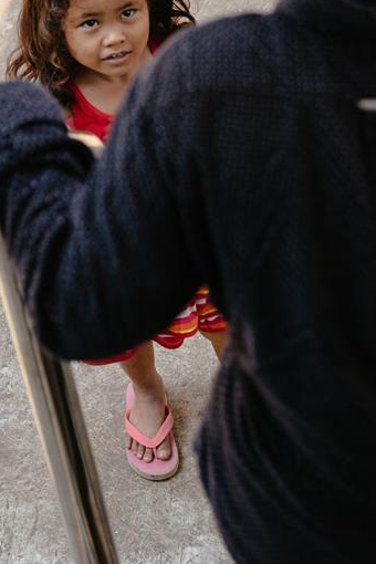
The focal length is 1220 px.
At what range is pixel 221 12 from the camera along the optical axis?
3643 mm

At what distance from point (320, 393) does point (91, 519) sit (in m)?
0.48

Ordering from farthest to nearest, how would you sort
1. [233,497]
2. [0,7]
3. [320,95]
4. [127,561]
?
[0,7] → [127,561] → [233,497] → [320,95]

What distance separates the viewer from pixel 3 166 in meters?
1.12

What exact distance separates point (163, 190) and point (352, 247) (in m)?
0.17

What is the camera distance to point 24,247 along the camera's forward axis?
113 cm

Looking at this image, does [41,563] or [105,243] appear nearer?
[105,243]

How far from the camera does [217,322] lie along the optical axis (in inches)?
91.3

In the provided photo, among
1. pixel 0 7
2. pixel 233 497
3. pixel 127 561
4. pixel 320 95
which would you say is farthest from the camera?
pixel 0 7

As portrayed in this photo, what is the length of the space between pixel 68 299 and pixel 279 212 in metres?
0.23

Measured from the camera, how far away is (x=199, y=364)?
278 centimetres

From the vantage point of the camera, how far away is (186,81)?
38.9 inches

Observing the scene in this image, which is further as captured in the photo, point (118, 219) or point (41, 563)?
point (41, 563)

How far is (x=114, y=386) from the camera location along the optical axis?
2758 mm

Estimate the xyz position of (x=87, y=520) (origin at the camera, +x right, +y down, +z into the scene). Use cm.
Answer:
(-11, 27, 143)

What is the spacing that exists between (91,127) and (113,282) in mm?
1184

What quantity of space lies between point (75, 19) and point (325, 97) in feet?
4.48

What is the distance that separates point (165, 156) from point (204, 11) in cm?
277

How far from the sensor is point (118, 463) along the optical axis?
261 centimetres

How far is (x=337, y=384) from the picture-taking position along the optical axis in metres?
1.04

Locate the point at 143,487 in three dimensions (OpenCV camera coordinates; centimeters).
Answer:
(-9, 42, 256)

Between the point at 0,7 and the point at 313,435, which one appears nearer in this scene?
the point at 313,435

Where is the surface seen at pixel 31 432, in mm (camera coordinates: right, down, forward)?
(-337, 325, 2682)
